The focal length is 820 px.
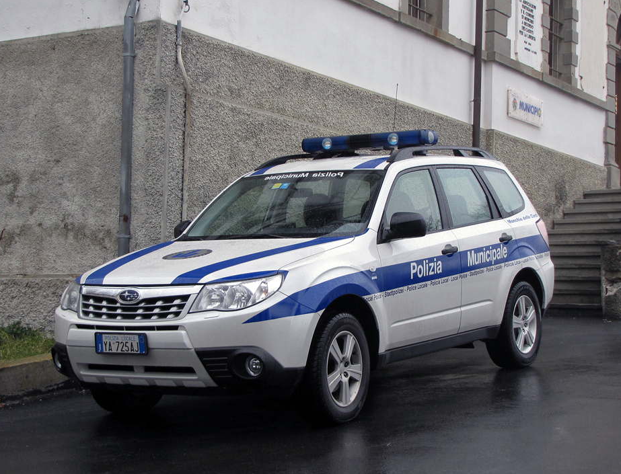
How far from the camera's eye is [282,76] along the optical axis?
10224mm

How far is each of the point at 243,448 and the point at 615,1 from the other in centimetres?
1801

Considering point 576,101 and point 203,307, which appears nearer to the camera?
point 203,307

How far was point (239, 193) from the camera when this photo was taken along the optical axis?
657 cm

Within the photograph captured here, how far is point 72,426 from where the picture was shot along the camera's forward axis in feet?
18.3

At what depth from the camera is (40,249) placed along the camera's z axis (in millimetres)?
9307

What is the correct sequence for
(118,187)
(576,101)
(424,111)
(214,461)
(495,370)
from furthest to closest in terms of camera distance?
1. (576,101)
2. (424,111)
3. (118,187)
4. (495,370)
5. (214,461)

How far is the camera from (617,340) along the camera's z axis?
9.43m

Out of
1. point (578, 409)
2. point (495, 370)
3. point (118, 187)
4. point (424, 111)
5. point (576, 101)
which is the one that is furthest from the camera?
point (576, 101)

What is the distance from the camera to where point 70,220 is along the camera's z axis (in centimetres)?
918

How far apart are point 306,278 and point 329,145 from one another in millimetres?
2443

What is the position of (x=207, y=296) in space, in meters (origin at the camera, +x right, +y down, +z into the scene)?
(-0.61, 0.35, 4.82)

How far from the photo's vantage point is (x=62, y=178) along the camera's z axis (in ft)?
30.4

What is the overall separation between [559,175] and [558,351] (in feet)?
29.3

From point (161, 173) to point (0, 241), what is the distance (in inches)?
82.7

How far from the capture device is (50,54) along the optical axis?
9.41 metres

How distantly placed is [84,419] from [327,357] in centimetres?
195

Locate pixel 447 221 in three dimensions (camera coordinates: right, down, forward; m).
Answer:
(1.09, -0.12, 6.50)

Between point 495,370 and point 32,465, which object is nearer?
point 32,465

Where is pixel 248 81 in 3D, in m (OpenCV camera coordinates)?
(-0.74, -1.85, 9.71)

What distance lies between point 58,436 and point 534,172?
12.5m

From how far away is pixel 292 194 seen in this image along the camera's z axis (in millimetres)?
6191

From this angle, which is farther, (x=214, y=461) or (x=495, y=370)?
(x=495, y=370)
